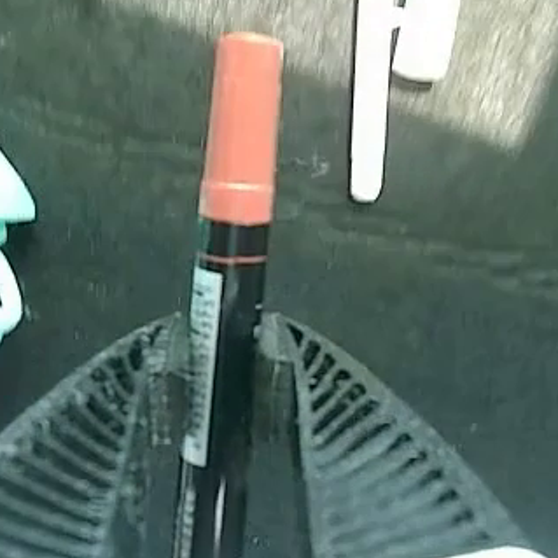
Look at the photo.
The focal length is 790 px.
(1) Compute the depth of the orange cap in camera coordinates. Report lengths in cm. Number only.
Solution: 13.6
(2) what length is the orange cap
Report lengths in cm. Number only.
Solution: 3.3
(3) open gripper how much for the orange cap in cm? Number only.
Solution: 1.2
